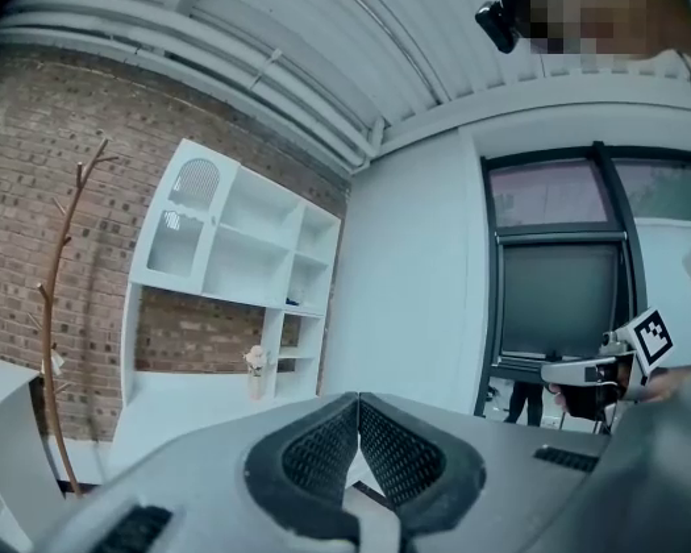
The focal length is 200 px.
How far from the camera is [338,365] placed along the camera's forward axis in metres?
1.45

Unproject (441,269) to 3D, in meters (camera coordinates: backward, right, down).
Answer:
(-1.103, 0.565, -0.050)

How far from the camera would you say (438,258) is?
1.13 metres

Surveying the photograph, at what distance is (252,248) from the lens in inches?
42.97

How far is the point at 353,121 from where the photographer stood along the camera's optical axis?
1.57 metres

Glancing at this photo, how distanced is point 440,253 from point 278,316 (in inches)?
39.54

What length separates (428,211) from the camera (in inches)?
49.85

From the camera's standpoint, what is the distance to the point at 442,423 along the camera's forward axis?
2.31 inches

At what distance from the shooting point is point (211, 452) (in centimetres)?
3.9

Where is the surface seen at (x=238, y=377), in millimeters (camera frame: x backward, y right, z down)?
(-998, -628, 573)

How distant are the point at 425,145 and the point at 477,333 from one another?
148.8cm

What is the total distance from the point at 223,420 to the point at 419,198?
67.36 inches

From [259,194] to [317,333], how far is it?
0.90m

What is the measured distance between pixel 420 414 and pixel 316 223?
1392 millimetres

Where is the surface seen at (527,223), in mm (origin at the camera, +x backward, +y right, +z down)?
(-1070, 1247, -401)

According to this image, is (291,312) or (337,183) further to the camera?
(337,183)

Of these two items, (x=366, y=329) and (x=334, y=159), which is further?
(x=334, y=159)

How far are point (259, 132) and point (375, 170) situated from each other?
3.387 ft

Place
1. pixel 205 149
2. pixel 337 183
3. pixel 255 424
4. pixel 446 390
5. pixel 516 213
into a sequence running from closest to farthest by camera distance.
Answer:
pixel 255 424
pixel 205 149
pixel 446 390
pixel 516 213
pixel 337 183

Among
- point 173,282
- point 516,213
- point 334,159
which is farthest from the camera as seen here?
point 334,159

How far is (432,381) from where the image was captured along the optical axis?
95.4 centimetres

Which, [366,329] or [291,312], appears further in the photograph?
[366,329]

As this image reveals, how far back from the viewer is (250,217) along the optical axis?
1134 millimetres
